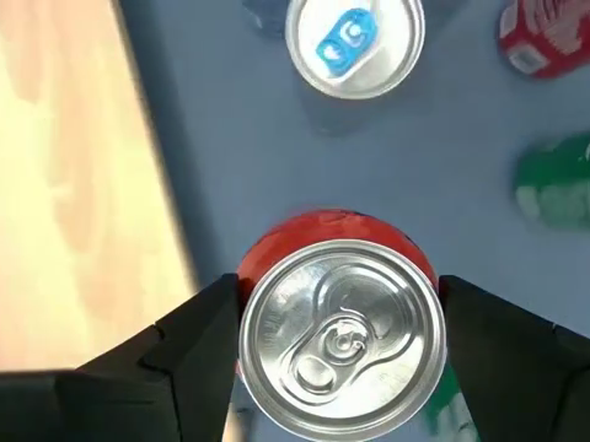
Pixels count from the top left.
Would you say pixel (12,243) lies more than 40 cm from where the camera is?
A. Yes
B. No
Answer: B
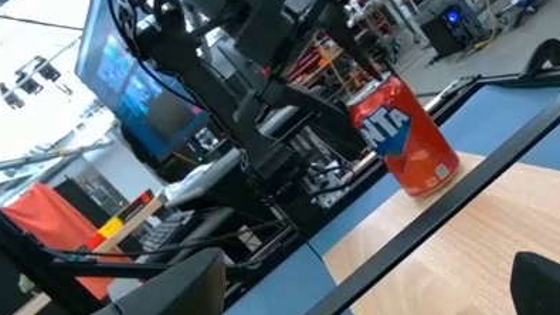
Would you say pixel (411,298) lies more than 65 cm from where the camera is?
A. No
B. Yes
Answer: A
